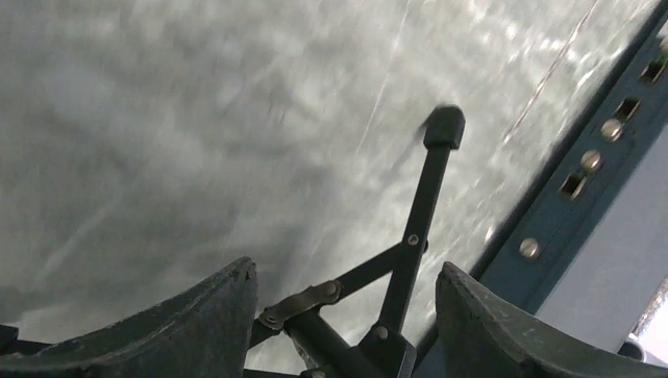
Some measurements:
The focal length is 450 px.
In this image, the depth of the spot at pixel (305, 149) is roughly 17.1 centimeters.
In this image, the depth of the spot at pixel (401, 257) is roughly 17.8 centimeters.
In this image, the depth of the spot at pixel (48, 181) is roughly 12.4 centimeters.
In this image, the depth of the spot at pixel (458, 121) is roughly 20.5 centimeters.
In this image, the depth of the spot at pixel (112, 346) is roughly 7.8 centimeters.
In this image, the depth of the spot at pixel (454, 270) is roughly 12.7 centimeters.
